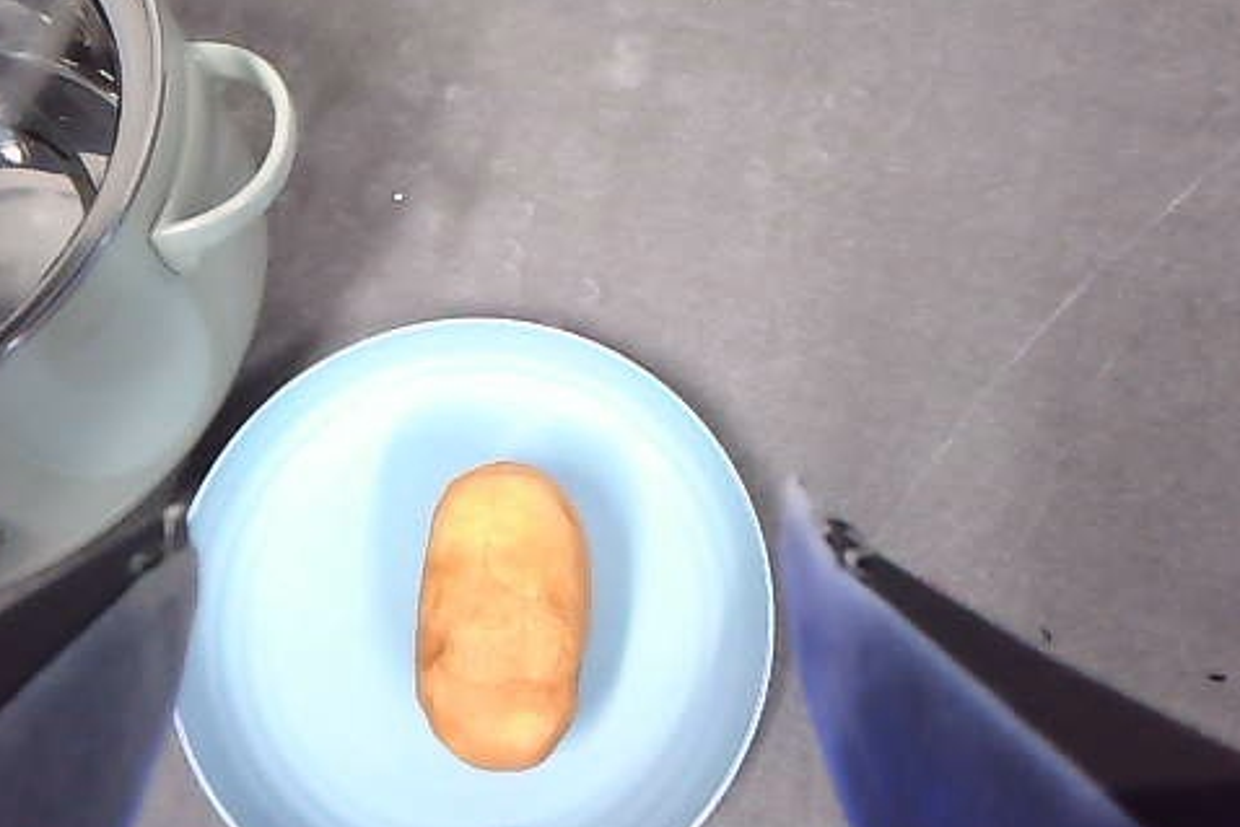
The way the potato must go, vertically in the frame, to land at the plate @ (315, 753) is down.
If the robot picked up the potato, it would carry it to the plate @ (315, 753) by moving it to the left in the frame.
